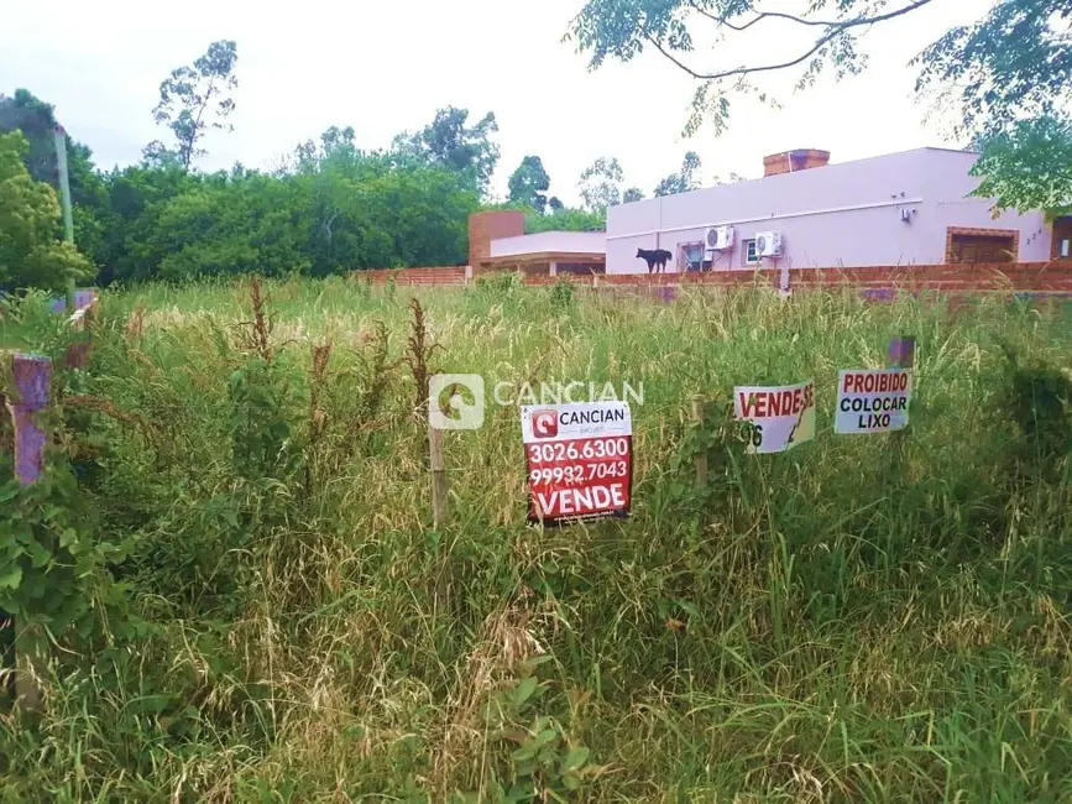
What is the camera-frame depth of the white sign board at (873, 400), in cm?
310.2
